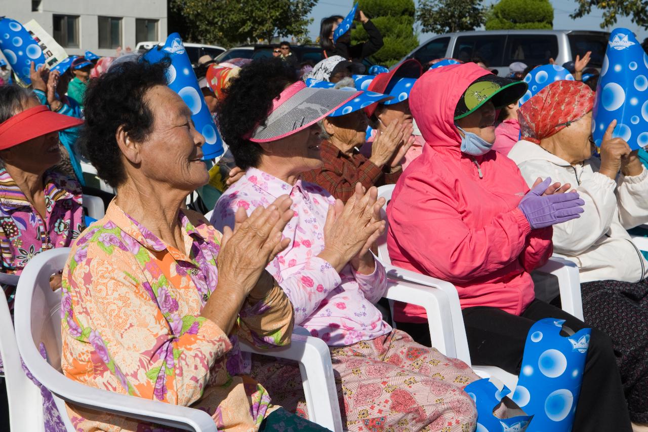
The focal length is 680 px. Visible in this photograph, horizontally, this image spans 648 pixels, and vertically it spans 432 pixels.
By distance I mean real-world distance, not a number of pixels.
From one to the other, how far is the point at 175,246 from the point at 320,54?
12450 millimetres

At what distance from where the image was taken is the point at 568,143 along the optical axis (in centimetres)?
353

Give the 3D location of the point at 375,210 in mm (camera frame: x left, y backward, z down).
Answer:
(-185, -2412, -20)

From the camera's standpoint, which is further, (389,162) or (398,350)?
(389,162)

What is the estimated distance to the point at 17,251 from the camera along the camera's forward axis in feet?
9.59

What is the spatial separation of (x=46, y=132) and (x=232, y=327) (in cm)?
165

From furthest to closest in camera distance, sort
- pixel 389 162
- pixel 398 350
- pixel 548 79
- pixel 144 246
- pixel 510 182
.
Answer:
pixel 548 79 > pixel 389 162 > pixel 510 182 > pixel 398 350 > pixel 144 246

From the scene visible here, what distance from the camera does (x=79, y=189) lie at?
320 centimetres

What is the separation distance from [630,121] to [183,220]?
7.91ft

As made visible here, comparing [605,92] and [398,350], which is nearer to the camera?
[398,350]

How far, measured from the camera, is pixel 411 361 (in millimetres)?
2539

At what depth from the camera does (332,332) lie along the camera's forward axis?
2.51 meters

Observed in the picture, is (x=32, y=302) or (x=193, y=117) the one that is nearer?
(x=32, y=302)

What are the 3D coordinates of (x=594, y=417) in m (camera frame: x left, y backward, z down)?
(-1.07, -2.68, 0.80)

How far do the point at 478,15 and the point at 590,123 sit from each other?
3098cm

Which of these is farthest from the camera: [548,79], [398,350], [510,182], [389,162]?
[548,79]

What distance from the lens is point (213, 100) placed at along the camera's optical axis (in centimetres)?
552

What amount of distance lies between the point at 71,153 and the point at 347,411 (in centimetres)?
323

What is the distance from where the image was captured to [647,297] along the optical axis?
132 inches

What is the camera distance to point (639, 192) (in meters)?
3.55

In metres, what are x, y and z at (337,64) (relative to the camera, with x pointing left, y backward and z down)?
(-0.11, -5.30, -1.19)

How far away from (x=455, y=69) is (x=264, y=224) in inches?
63.5

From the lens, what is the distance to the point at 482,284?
2973 millimetres
